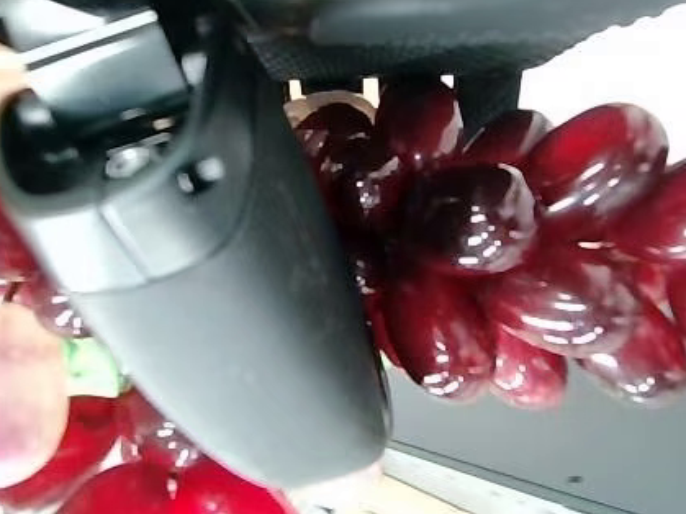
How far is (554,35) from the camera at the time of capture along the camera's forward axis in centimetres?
6.2

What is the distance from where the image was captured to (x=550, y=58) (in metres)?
0.077

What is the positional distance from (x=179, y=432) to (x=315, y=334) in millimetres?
53

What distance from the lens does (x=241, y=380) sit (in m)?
0.077

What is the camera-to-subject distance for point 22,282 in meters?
0.104

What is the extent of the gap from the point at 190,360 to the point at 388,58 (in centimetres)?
5.5

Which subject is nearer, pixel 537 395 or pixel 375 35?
pixel 375 35

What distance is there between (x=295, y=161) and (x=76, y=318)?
7.0cm

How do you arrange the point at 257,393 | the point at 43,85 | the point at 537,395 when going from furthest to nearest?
the point at 537,395
the point at 257,393
the point at 43,85

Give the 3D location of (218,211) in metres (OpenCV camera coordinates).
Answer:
(-0.015, -0.006, 0.059)

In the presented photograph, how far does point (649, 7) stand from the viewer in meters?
0.056

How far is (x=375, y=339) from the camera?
0.103 meters

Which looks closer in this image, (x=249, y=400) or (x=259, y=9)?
(x=259, y=9)

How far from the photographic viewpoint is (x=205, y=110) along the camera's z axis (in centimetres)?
5.6

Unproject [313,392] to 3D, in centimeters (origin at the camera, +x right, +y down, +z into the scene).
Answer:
(-0.5, 2.2, 8.4)

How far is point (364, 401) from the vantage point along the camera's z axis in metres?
0.095

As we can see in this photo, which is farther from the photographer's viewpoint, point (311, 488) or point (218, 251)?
point (311, 488)

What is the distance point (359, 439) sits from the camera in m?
0.096

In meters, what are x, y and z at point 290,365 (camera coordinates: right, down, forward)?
(-0.008, 0.017, 0.079)

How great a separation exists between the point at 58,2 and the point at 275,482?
0.274 ft

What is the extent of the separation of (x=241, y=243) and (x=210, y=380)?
0.025m

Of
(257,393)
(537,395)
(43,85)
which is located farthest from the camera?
(537,395)

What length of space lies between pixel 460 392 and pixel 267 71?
0.233 ft
